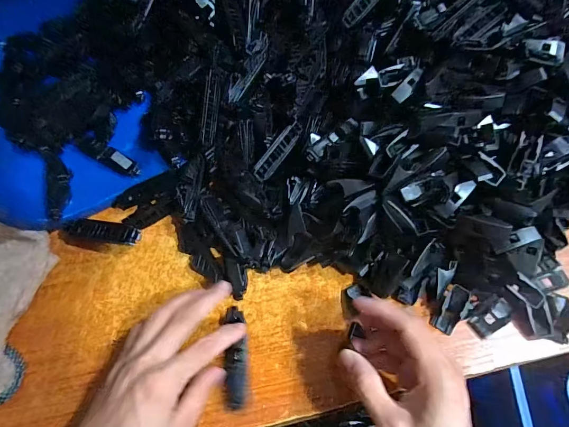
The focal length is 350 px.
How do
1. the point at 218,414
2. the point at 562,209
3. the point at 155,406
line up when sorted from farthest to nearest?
1. the point at 562,209
2. the point at 218,414
3. the point at 155,406

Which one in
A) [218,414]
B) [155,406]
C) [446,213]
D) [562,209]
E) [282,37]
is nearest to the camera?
[155,406]

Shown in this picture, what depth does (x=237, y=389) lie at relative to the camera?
281 mm

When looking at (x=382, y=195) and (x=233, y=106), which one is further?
(x=233, y=106)

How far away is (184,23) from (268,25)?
0.107 meters

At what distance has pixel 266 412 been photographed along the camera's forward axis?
0.896 feet

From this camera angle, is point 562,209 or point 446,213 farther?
point 562,209

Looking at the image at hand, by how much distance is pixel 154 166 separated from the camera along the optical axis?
373 mm

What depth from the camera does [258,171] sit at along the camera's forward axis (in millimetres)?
340

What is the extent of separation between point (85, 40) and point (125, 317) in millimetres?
354

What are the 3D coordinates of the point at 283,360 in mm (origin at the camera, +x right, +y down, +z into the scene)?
(-1, 124, 293)

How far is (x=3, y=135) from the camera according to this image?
0.349 metres

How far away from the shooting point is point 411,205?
29.8 cm

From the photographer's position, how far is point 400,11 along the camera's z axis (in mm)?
379

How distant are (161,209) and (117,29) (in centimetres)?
26.4

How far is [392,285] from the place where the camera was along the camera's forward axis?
0.293 m

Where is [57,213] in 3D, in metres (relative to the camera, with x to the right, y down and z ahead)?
(-0.223, 0.000, 0.341)

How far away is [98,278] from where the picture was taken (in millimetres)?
330

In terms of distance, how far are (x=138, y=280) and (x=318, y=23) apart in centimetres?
35.2

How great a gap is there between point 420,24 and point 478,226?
0.220 metres

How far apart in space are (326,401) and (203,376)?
100 millimetres

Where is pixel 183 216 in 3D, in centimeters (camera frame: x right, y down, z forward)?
(-9.6, 0.3, 33.0)
